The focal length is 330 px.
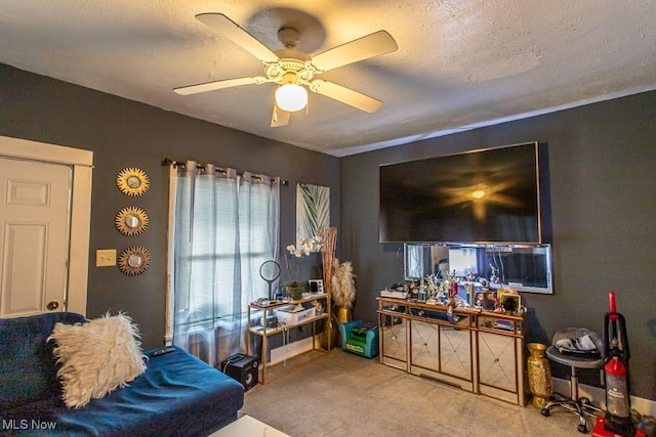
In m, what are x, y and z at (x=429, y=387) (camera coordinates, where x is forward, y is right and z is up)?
(3.02, 0.94, -1.56)

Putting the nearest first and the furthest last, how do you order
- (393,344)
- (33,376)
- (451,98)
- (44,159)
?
(33,376)
(44,159)
(451,98)
(393,344)

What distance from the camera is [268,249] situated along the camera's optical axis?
3.53 meters

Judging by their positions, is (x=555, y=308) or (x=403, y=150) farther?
(x=403, y=150)

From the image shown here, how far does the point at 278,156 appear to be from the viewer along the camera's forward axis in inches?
149

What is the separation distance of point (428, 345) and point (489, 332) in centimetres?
61

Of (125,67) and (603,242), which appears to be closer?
(125,67)

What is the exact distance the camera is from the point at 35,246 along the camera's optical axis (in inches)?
86.8

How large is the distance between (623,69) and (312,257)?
10.7 ft

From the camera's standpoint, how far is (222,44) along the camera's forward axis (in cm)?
189

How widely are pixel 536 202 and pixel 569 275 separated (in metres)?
0.70

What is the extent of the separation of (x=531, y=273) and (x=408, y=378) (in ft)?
5.00

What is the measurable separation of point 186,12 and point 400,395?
314 centimetres

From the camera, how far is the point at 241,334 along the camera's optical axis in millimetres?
3225

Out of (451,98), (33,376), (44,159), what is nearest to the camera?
(33,376)

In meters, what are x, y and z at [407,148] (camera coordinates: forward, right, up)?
(3.96, 0.96, 0.85)

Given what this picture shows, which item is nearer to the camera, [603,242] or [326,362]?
[603,242]

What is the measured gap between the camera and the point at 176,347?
2609 mm

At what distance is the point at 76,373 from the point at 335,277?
269 cm

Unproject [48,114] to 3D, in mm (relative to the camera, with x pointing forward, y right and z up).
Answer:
(2277, -1948, 729)

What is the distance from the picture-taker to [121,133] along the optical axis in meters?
2.61

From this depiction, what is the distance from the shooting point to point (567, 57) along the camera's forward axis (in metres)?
2.01

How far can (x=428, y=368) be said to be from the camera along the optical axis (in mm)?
3199
